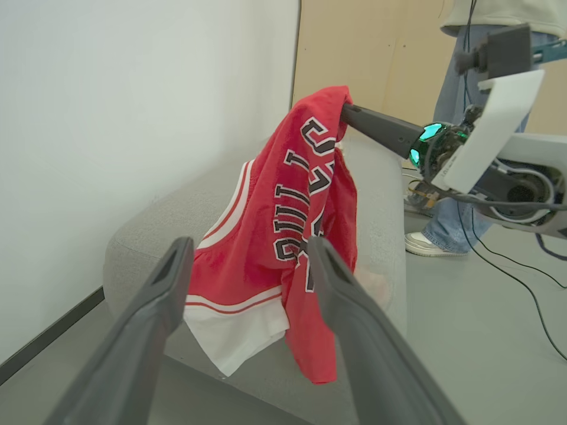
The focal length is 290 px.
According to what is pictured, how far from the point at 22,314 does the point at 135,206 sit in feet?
1.368

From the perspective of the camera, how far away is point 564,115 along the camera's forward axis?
1.692m

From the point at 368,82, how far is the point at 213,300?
6.508 ft

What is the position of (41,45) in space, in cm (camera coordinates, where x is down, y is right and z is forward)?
(-35.3, -50.4, 54.5)

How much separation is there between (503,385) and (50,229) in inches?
46.35

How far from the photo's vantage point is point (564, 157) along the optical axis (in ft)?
0.701

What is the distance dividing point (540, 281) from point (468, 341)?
54.3 cm

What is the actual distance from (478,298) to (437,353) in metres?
0.331

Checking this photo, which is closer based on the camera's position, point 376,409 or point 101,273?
point 376,409

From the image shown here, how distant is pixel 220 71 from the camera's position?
3.958ft

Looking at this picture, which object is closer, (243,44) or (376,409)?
(376,409)

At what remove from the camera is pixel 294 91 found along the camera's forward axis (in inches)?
81.68

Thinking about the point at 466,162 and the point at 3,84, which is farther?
the point at 3,84

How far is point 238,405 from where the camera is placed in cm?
60.3

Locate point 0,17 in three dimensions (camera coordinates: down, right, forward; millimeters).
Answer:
(-368, -524, 468)

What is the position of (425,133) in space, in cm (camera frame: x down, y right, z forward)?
(-6.8, 12.1, 25.7)

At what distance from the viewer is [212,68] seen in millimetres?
1152

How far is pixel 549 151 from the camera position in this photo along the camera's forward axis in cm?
21.8

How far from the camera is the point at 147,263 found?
49.3 cm

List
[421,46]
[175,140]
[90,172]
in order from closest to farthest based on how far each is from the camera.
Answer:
[90,172], [175,140], [421,46]

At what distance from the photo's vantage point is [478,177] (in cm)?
21.6

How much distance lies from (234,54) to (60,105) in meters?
0.876

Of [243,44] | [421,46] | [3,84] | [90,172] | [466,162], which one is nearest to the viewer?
[466,162]
